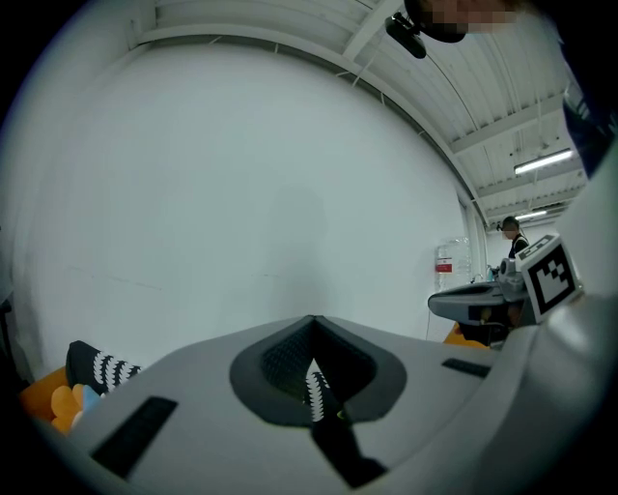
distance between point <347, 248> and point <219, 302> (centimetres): 50.3
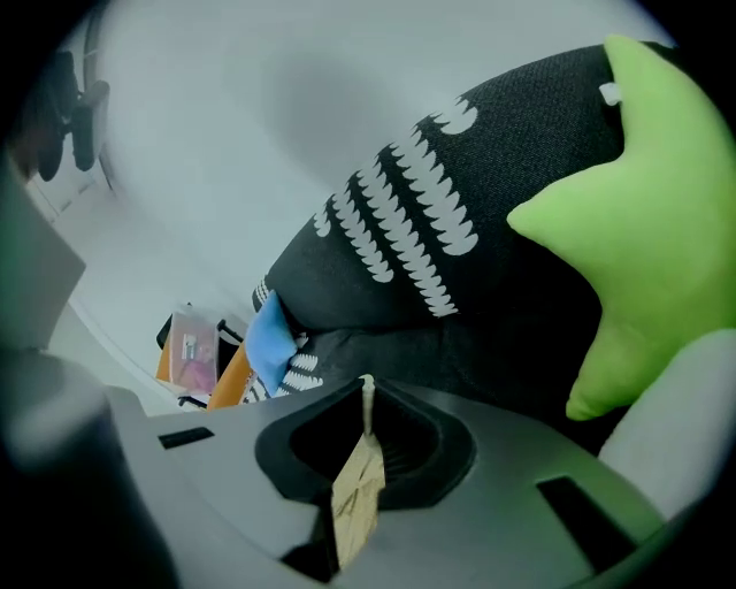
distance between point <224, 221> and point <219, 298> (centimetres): 107.4
